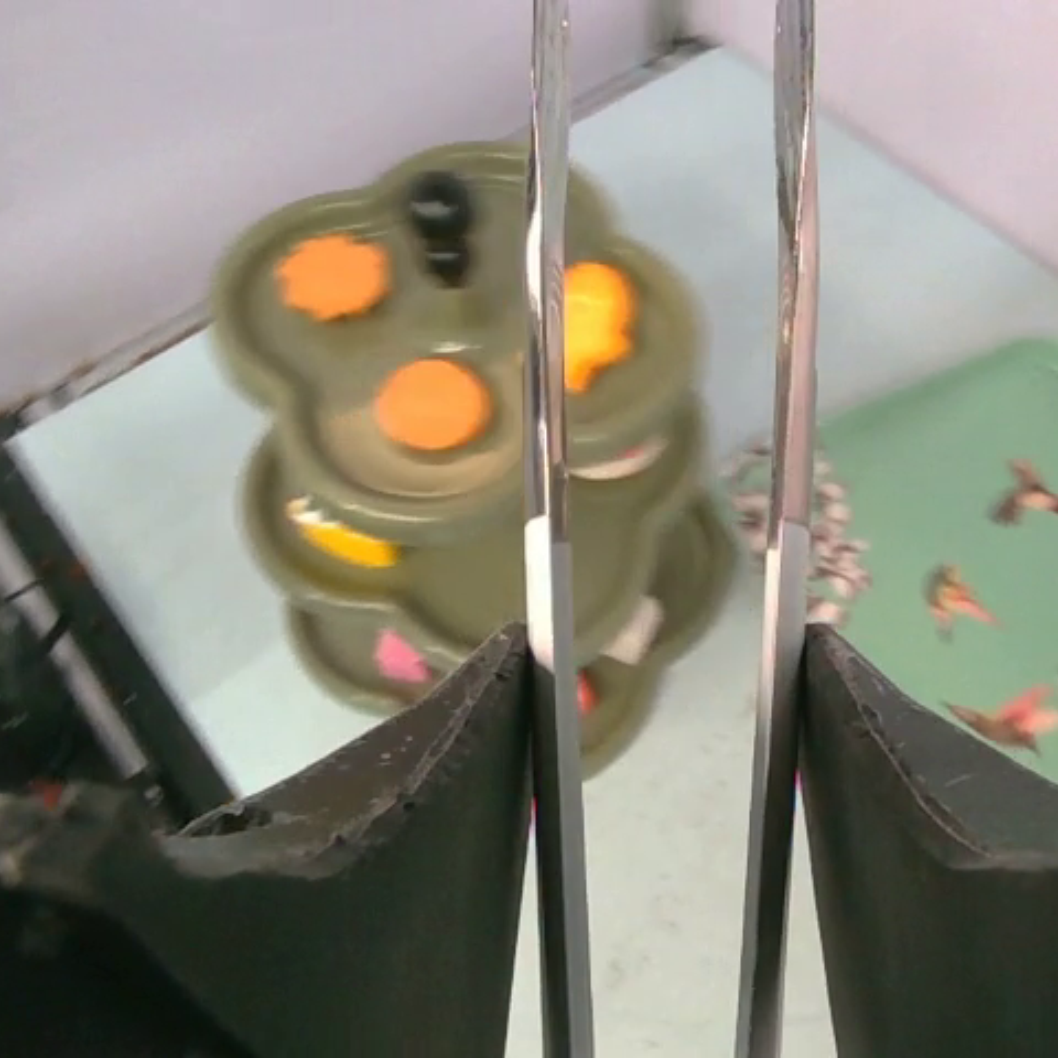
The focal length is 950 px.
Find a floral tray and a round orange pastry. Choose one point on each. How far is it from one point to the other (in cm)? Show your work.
Floral tray: at (1048, 578), depth ≈ 62.4 cm
Round orange pastry: at (333, 270), depth ≈ 40.1 cm
Difference across the image ≈ 41.6 cm
Depth difference = 62.4 − 40.1 = 22.3 cm
Total distance = √(difference across the image² + depth difference²) = √(41.6² + 22.3²) = 47.2 cm
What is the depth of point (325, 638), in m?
0.594
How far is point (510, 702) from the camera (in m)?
0.120
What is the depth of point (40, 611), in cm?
61.6
